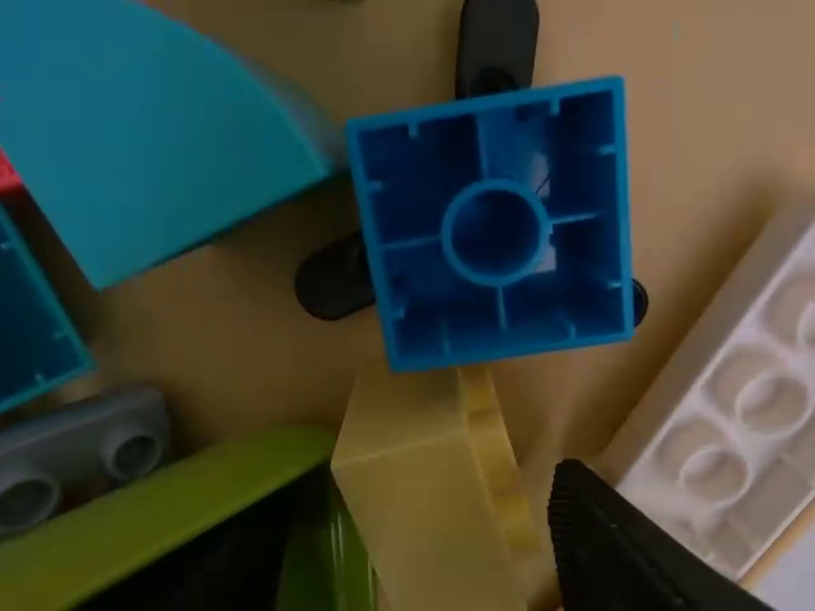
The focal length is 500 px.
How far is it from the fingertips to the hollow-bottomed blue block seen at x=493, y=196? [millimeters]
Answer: Around 58 mm.
